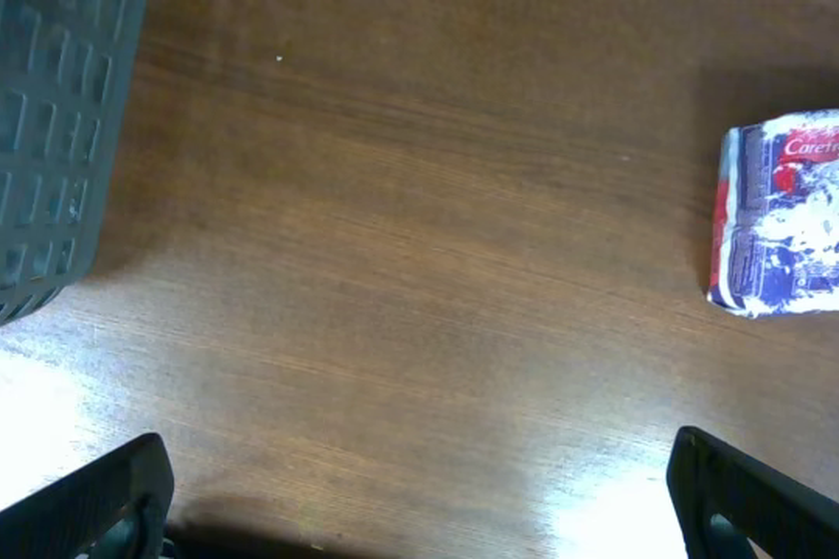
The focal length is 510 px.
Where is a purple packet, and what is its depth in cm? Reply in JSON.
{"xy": [818, 193], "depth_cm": 30.4}
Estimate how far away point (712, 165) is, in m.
0.356
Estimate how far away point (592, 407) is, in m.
0.372
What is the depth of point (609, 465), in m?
0.377
